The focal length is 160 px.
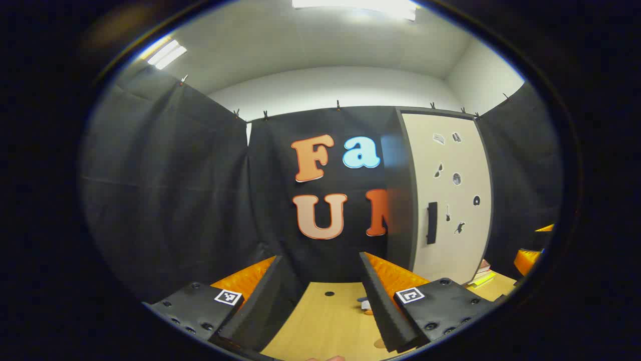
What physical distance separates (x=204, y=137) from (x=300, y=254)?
101.3cm

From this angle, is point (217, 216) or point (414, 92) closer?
point (217, 216)

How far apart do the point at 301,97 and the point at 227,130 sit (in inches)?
34.00

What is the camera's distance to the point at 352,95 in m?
1.28

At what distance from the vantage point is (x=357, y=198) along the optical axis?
36.21 inches

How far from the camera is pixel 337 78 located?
1.32 meters

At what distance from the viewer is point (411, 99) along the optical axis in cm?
120.7

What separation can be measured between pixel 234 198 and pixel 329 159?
24.94 inches

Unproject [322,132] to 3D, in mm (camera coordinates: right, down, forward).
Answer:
(25, -388, 1047)

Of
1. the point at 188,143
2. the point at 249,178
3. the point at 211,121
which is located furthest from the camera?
the point at 249,178

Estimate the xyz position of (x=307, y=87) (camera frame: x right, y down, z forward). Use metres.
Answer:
(-0.109, -1.073, 1.352)

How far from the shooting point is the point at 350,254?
0.88 metres

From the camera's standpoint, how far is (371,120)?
1.01 meters

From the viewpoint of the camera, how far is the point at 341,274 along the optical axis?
88.2 cm

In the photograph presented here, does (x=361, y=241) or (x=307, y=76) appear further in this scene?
(x=307, y=76)

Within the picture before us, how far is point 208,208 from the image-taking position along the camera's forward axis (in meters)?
0.61

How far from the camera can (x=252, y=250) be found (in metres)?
0.78

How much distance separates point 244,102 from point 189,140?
46.61 inches

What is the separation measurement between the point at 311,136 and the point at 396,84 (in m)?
1.19

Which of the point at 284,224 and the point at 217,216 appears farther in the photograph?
the point at 284,224

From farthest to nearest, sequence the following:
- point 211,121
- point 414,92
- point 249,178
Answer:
point 414,92, point 249,178, point 211,121

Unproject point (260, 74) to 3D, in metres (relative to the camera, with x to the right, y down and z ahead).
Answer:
(-0.743, -1.551, 1.496)

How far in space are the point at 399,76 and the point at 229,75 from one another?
6.853ft
